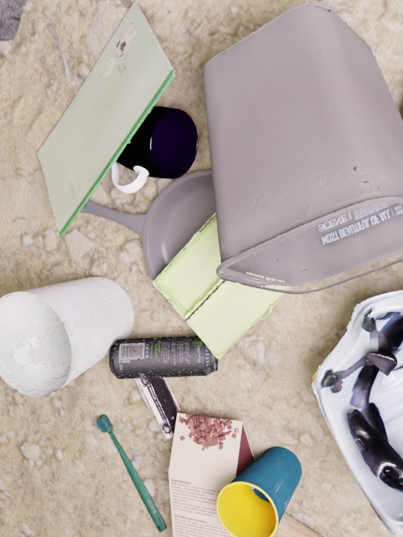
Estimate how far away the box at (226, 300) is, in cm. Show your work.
Edge pixels: (182, 248), (252, 328)
Physical size parallel to the image plane ≈ 12.9 cm
Size in the image = √((252 − 182)² + (328 − 248)²) = 106 px
Focal length ≈ 680 px
Depth = focal length × physical size ÷ size in the image = 680 × 12.9 ÷ 106 = 82.8 cm
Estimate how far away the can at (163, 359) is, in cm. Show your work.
Edge pixels: (109, 364), (217, 359)
Physical size parallel to the image plane ≈ 14.1 cm
Size in the image = √((217 − 109)² + (364 − 359)²) = 108 px
Depth = focal length × physical size ÷ size in the image = 680 × 14.1 ÷ 108 = 88.8 cm
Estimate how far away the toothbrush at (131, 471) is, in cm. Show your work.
Edge pixels: (99, 416), (162, 531)
Physical size parallel to the image plane ≈ 19.2 cm
Size in the image = √((162 − 99)² + (531 − 416)²) = 131 px
Depth = focal length × physical size ÷ size in the image = 680 × 19.2 ÷ 131 = 99.7 cm
